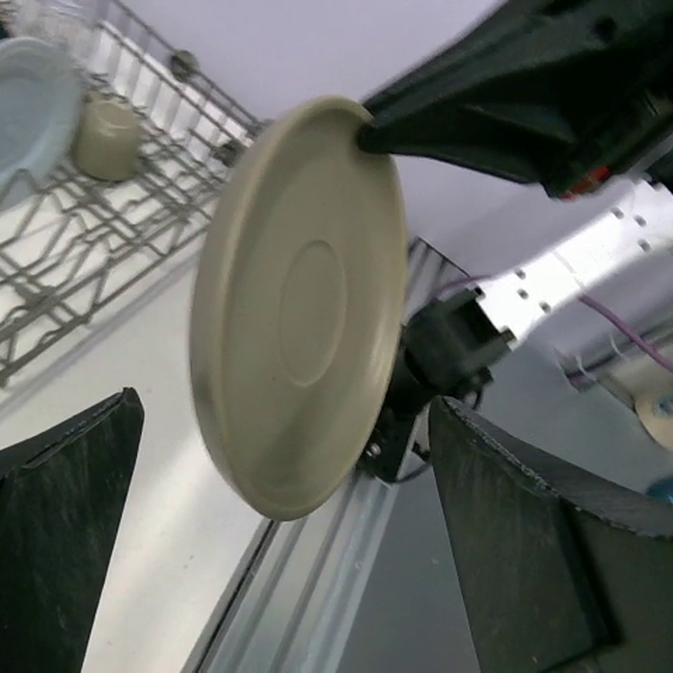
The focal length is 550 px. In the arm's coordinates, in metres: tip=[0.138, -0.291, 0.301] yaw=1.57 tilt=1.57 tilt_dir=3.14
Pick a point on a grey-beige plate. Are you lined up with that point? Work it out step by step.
Grey-beige plate: pixel (302, 272)
Where the gripper would land, going straight down: (250, 439)
Gap right in the image ≈ 0.005 m
Gap up in the image ≈ 0.055 m
Image right, in the arm's axes = (cos(yaw), sin(yaw)) = (cos(1.57), sin(1.57)) = (0.001, 1.000)
Image up, in the arm's axes = (-sin(yaw), cos(yaw)) = (-1.000, 0.001)
Move = gap right × image right + gap up × image up = 0.005 × (0.001, 1.000) + 0.055 × (-1.000, 0.001) = (-0.055, 0.005) m
Goal = tip + move = (0.138, -0.291) + (-0.055, 0.005) = (0.083, -0.286) m
Length of the move = √((-0.055)² + 0.005²) = 0.055 m
Lined up (within 0.02 m)? 0.055 ≥ 0.02, so no
